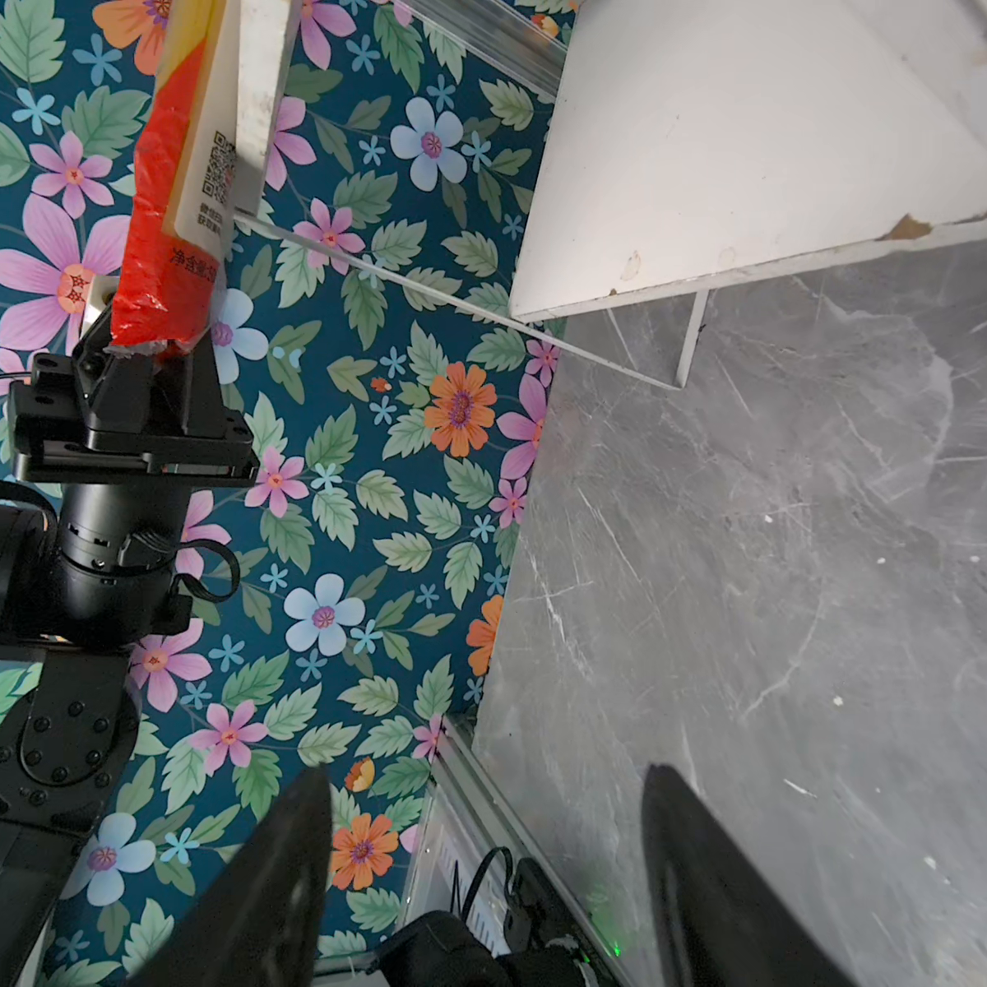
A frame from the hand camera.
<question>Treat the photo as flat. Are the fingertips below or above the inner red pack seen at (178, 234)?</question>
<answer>below</answer>
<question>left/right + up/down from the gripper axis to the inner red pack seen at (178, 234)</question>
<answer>left by 4.3in; up by 2.8in</answer>
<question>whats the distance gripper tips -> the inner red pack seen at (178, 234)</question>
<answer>8.2in</answer>
